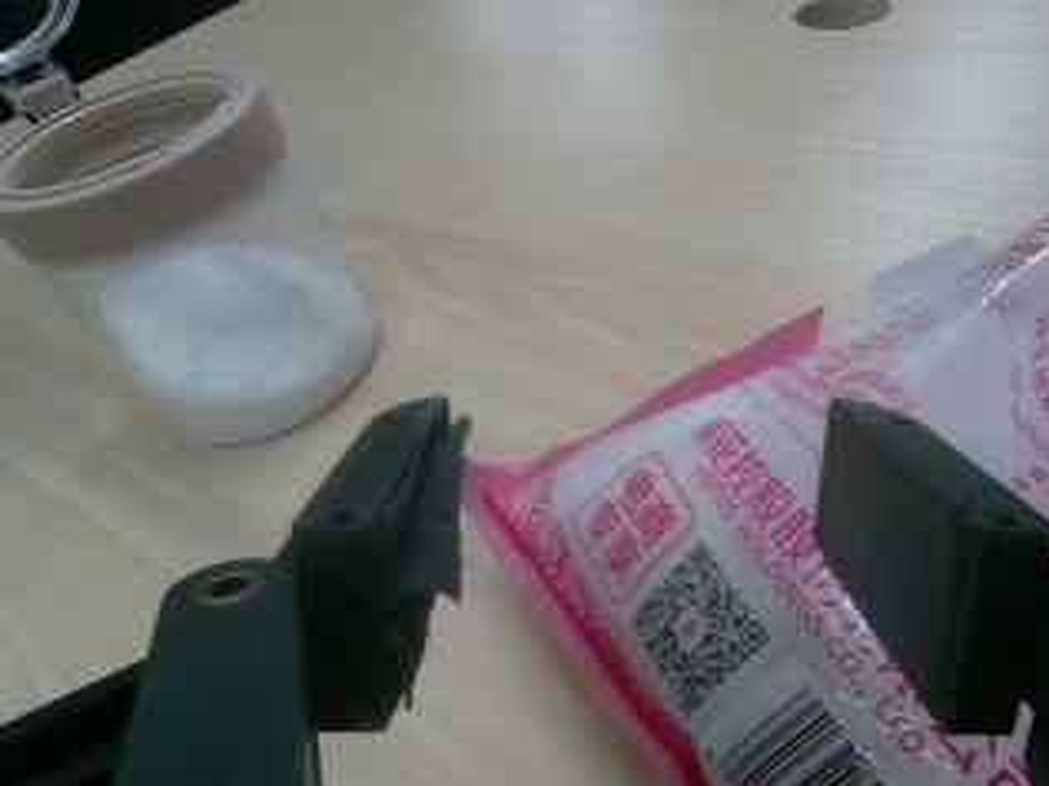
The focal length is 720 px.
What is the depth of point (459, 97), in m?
0.404
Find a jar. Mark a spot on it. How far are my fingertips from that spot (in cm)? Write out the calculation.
Where the fingertips would meet: pixel (626, 440), depth ~ 11.2 cm
Jar: pixel (180, 283), depth ~ 19.2 cm
Ahead = object depth - fingertip depth = 19.2 - 11.2 = 8.0 cm
Right of the fingertips ~ -11.3 cm
Down from the fingertips ~ -3.7 cm
Total distance = sqrt(ahead**2 + right**2 + down**2) = sqrt(8.0**2 + (-11.3)**2 + (-3.7)**2) = 14.3 cm
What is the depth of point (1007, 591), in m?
0.066
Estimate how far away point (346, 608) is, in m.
0.068
